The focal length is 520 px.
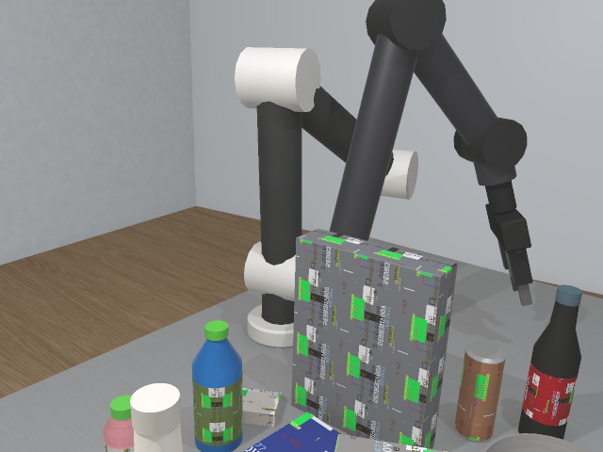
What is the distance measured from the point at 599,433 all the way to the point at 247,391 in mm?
524

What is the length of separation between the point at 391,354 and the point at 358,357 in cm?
5.3

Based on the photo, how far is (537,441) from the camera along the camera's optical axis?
656 millimetres

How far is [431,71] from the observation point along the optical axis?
766mm

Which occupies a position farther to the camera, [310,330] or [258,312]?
[258,312]

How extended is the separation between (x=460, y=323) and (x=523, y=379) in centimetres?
20.2

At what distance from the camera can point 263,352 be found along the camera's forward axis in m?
0.937

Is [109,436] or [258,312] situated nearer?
[109,436]

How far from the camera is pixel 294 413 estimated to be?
2.546 ft

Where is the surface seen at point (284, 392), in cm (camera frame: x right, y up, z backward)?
(-2.8, -26.7, -82.6)

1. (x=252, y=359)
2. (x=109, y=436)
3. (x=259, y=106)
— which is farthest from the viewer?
(x=252, y=359)

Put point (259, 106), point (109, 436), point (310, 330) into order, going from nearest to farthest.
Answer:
point (109, 436) < point (310, 330) < point (259, 106)

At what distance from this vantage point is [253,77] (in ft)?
2.657

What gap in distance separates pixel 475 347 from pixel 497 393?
2.62 inches

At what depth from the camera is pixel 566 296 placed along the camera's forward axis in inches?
26.22

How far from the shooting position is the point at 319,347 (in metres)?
0.731

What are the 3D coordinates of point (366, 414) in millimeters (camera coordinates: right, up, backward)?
(89, -260, -708)

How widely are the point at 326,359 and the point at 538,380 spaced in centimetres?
29.1

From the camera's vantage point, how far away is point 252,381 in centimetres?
85.1

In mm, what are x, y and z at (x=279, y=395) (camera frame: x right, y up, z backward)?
(-33, -257, -780)

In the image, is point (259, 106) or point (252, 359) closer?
point (259, 106)

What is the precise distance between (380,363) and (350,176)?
0.916ft

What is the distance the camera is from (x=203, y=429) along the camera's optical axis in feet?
2.236
